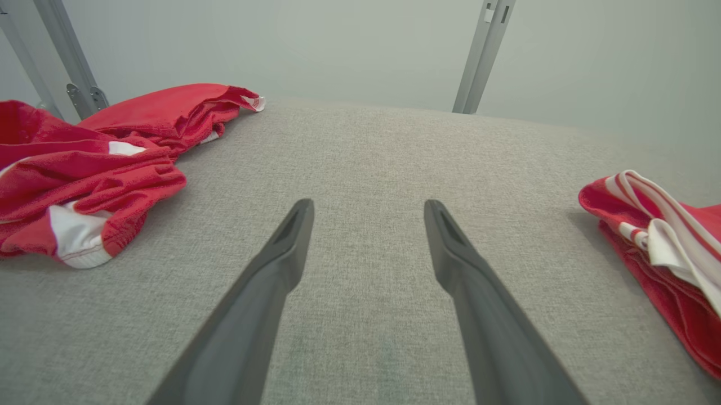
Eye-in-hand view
Operator: Please verify whether the lens is less than 40 inches from the spot at <604, 88>. Write 1 for yes and 0 for no.
Robot: 1
Operator: Please verify whether the lens is less than 66 inches from the spot at <96, 83>. Write 1 for yes and 0 for no.
Robot: 1
Operator: Please verify whether the lens is less than 74 inches from the spot at <584, 120>. Write 1 for yes and 0 for no.
Robot: 1
Operator: Please verify whether the lens is less than 1.1 inches from the spot at <504, 316>. Write 1 for yes and 0 for no.
Robot: 0
Operator: Please verify whether the lens is less than 70 inches from the spot at <641, 113>. Write 1 for yes and 0 for no.
Robot: 1
Operator: Please verify whether the lens is less than 10 inches from the spot at <649, 26>. Write 1 for yes and 0 for no.
Robot: 0
Operator: What's the distance between the spot at <604, 88> and the spot at <96, 83>? Tell me briefly.
Robot: ~53.8 inches
Operator: How far away from the viewer does the spot at <274, 385> sit? Tell me briefly.
Robot: I'd say 5.4 inches.
